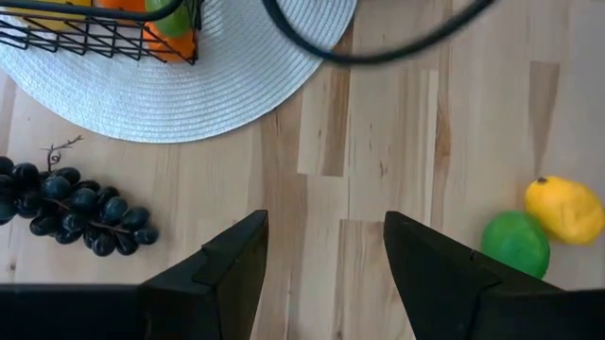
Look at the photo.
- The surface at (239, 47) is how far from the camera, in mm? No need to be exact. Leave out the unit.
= 287
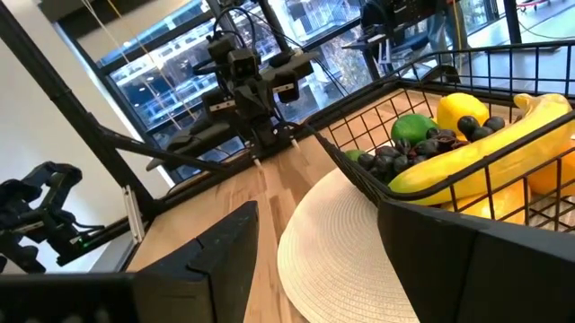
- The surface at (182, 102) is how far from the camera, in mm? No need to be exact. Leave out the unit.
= 3349
